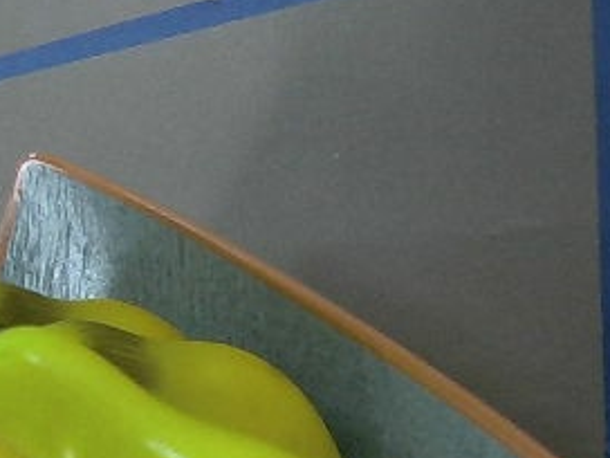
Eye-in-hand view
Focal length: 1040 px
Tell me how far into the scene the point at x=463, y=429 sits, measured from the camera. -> around 8.7 inches
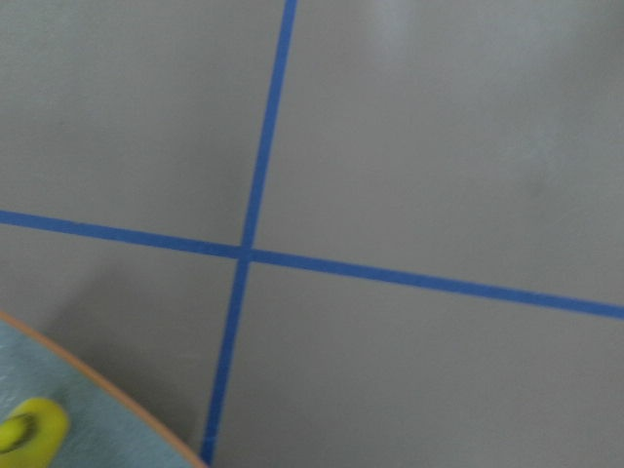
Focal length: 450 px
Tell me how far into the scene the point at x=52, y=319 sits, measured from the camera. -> around 13.1 inches
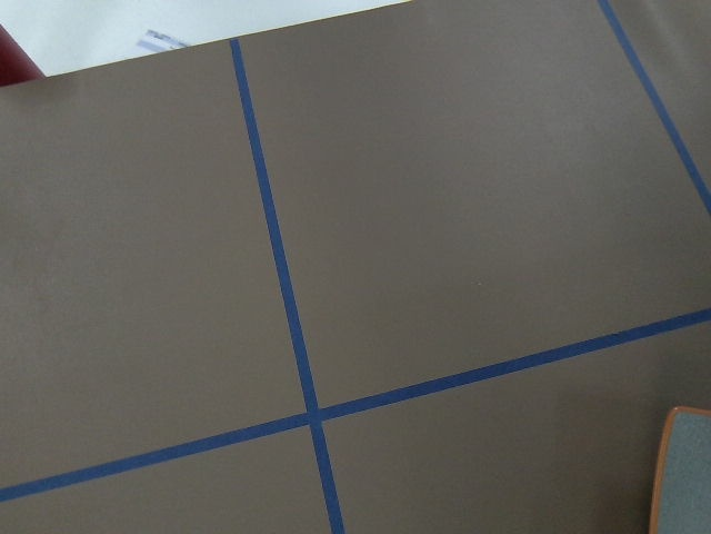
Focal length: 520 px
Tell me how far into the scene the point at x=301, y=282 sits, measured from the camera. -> around 18.2 inches
